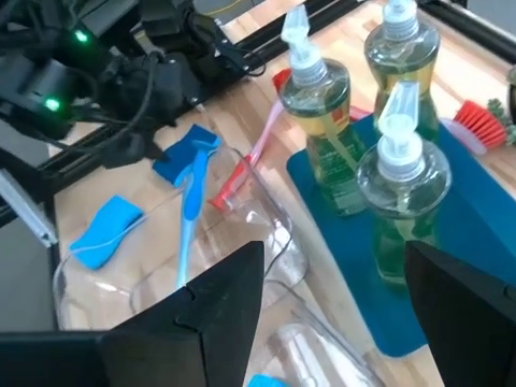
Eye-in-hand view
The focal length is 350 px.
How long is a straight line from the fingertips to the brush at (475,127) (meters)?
Looks like 0.381 meters.

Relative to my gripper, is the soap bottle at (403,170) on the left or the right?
The soap bottle at (403,170)? right.

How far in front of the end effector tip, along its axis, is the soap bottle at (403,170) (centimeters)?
The soap bottle at (403,170): 10.6 centimeters.

